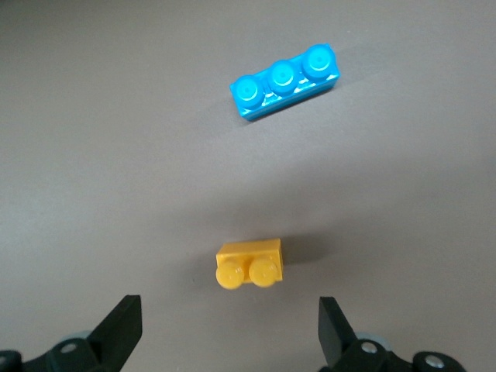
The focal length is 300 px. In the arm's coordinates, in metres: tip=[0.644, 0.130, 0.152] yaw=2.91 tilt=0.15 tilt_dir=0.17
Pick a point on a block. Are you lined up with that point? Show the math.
Block: at (253, 263)
Spot straight below the gripper: (261, 225)
Error right in the image ≈ -0.003 m
Error up in the image ≈ -0.022 m
Image right, in the arm's axes = (cos(yaw), sin(yaw)) = (cos(2.91), sin(2.91)) = (-0.973, 0.230)
Image up, in the arm's axes = (-sin(yaw), cos(yaw)) = (-0.230, -0.973)
Move = error right × image right + error up × image up = -0.003 × (-0.973, 0.230) + (-0.022) × (-0.230, -0.973) = (0.008, 0.021) m
Goal = tip + move = (0.644, 0.130) + (0.008, 0.021) = (0.652, 0.151) m
Distance to move = √(0.008² + 0.021²) = 0.022 m
Lined up (within 0.02 m)? 0.022 ≥ 0.02, so no
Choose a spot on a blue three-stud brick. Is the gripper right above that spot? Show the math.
Blue three-stud brick: at (295, 79)
Spot straight below the gripper: (261, 225)
Error right in the image ≈ 0.035 m
Error up in the image ≈ 0.140 m
Image right, in the arm's axes = (cos(yaw), sin(yaw)) = (cos(2.91), sin(2.91)) = (-0.973, 0.230)
Image up, in the arm's axes = (-sin(yaw), cos(yaw)) = (-0.230, -0.973)
Move = error right × image right + error up × image up = 0.035 × (-0.973, 0.230) + 0.140 × (-0.230, -0.973) = (-0.066, -0.128) m
Goal = tip + move = (0.644, 0.130) + (-0.066, -0.128) = (0.578, 0.002) m
Distance to move = √((-0.066)² + (-0.128)²) = 0.144 m
Lined up (within 0.02 m)? 0.144 ≥ 0.02, so no
